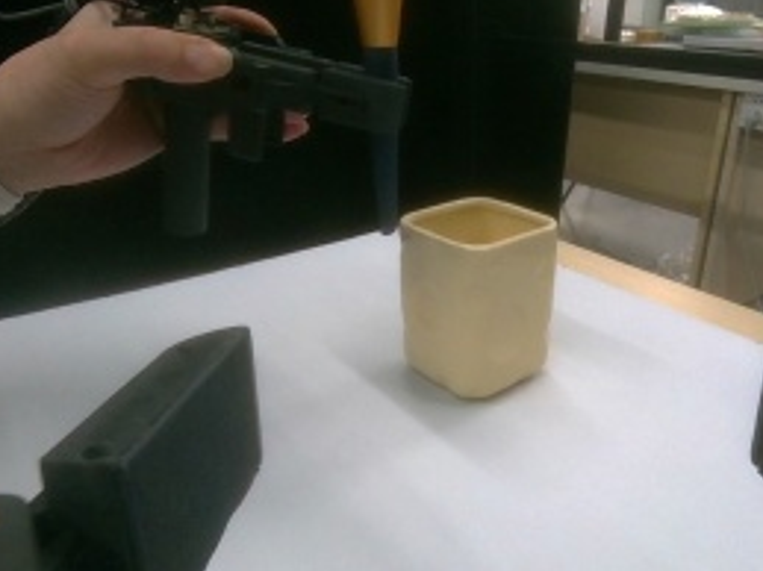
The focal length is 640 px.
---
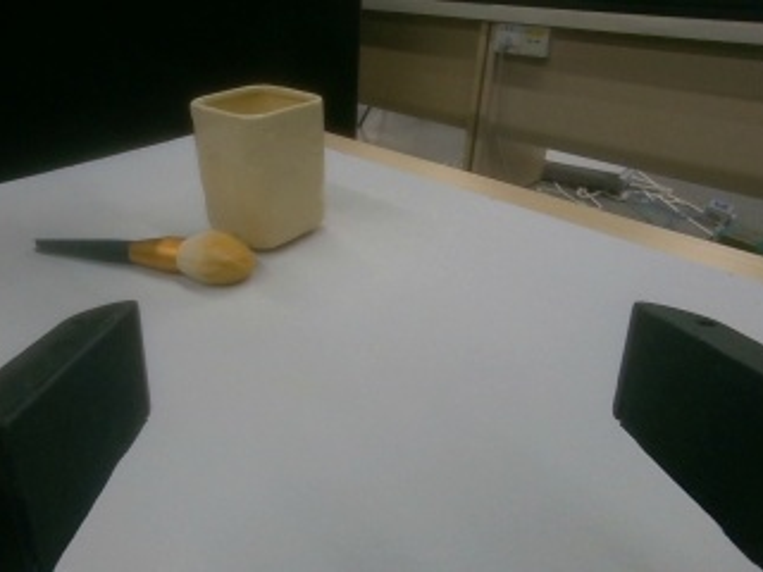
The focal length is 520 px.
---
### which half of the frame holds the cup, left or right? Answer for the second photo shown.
left

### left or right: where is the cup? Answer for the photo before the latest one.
right

